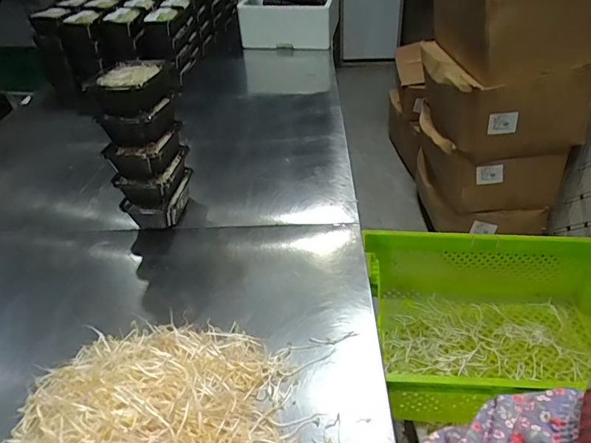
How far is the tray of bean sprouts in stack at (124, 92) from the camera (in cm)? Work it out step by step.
Edge pixels: (99, 108), (172, 69)
True span ≈ 16.3 cm
Span in pixels = √((172 - 99)² + (108 - 69)²) = 83 px
Focal length ≈ 450 px
Distance = focal length · true span / span in pixels = 450 · 16.3 / 83 = 88.4 cm
